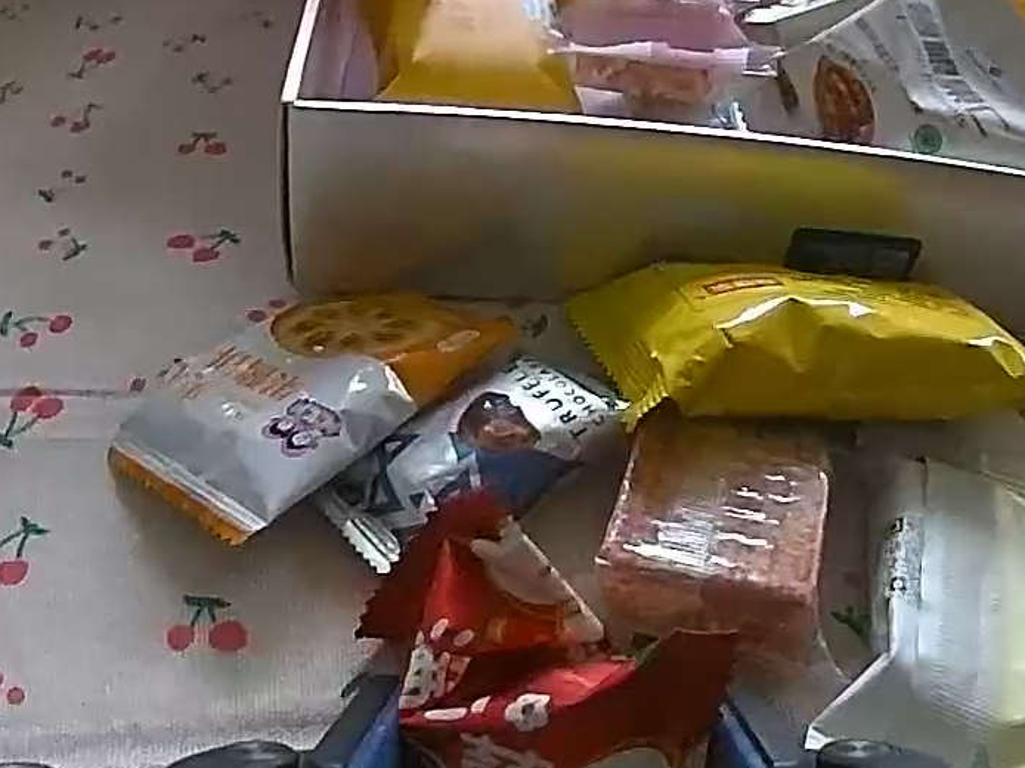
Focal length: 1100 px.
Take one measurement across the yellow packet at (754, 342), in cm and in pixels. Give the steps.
Actual size ≈ 8.5 cm
Opposite edges: (587, 342), (1019, 342)
Apparent size = 1019 - 587 = 432 px
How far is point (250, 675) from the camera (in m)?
0.173
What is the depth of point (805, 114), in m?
0.256
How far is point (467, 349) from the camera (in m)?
0.208
